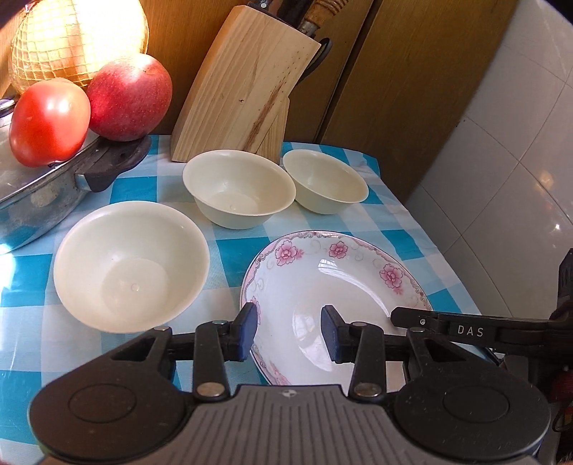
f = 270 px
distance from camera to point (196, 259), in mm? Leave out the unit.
185
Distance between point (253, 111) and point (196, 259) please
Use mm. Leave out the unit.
220
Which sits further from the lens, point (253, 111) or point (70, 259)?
point (253, 111)
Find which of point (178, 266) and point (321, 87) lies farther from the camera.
point (321, 87)
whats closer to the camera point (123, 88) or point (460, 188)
point (123, 88)
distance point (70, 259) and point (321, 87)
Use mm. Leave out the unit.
424
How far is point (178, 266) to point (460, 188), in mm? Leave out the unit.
665
